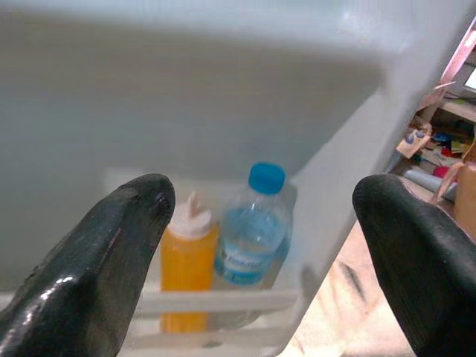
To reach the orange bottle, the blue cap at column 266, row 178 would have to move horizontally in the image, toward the left.
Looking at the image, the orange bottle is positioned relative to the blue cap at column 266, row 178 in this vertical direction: down.
